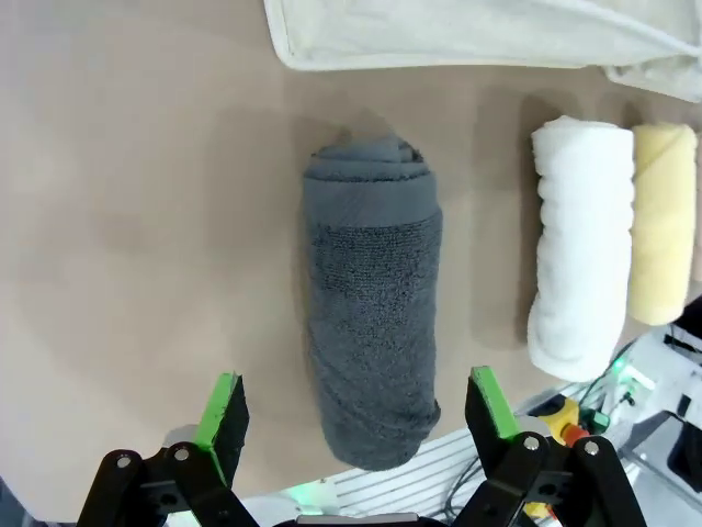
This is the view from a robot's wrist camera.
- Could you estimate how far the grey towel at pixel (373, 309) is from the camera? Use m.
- 0.211 m.
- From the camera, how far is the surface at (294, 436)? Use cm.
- 29.1 cm.
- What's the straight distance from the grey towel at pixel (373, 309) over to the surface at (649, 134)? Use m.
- 0.334 m.
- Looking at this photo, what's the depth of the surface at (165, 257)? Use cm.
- 22.6 cm.
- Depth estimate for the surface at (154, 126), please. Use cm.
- 20.3 cm.
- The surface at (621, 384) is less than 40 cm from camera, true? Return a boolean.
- False
